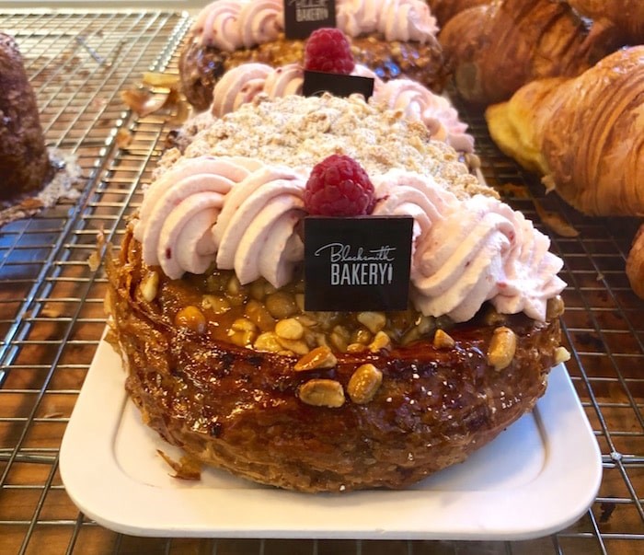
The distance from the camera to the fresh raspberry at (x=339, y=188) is 299mm.
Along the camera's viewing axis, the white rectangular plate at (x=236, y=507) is 300mm out.
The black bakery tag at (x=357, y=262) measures 31mm across.
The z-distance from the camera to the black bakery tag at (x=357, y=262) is 305mm.
